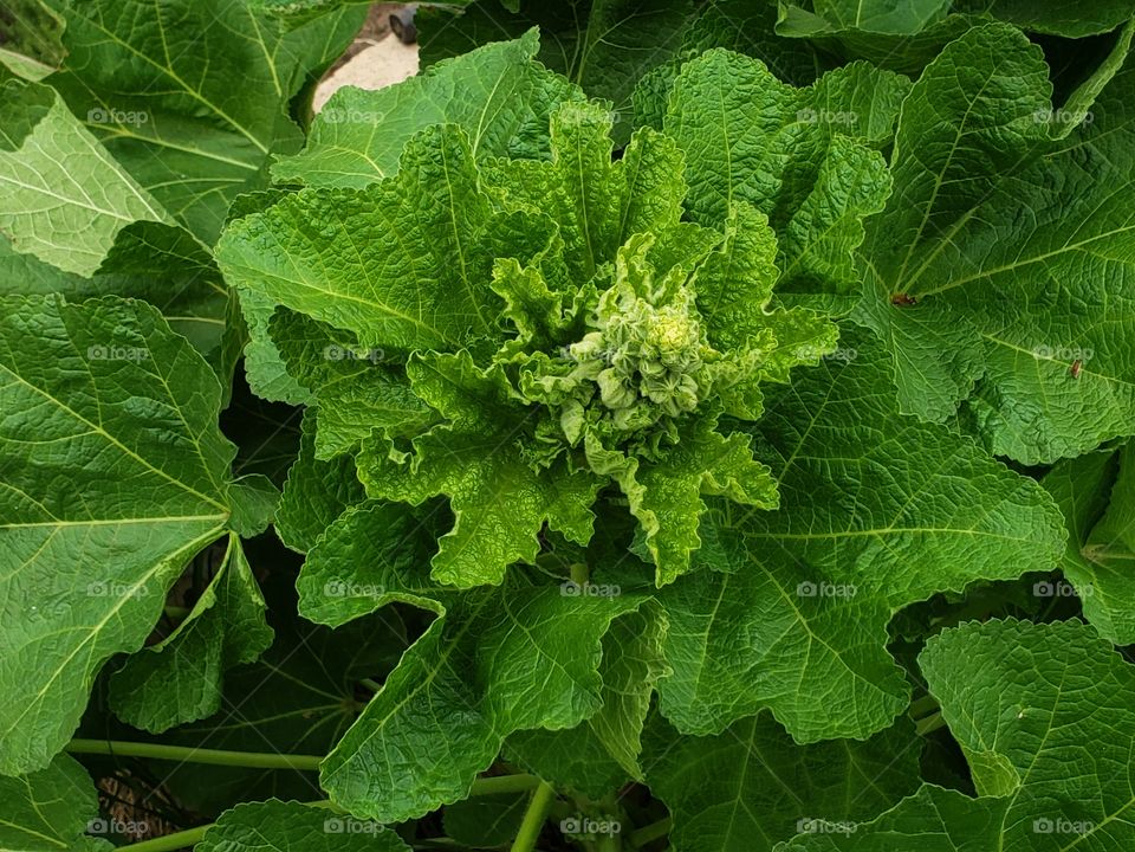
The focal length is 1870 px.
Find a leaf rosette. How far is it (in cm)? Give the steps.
Location: (534, 339)
Endpoints: (218, 253), (814, 362)
Size in the image = √((814 − 218)² + (362 − 253)²) = 606 px
True size ≈ 27.8 cm
Distance = focal length × true size / size in the image = 1870 × 27.8 / 606 = 85.8 cm
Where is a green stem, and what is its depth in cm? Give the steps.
Location: (264, 761)
Endpoints: (69, 743), (533, 786)
Size in the image = √((533 − 69)² + (786 − 743)²) = 466 px
True size ≈ 28.2 cm
Distance = focal length × true size / size in the image = 1870 × 28.2 / 466 = 113.2 cm
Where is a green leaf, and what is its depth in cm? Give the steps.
Location: (842, 556)
Endpoints: (686, 730), (948, 432)
Size in the image = √((948 − 686)² + (730 − 432)²) = 397 px
True size ≈ 19.3 cm
Distance = focal length × true size / size in the image = 1870 × 19.3 / 397 = 90.9 cm
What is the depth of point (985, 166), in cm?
102.8
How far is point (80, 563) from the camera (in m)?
1.04
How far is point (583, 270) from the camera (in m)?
0.89
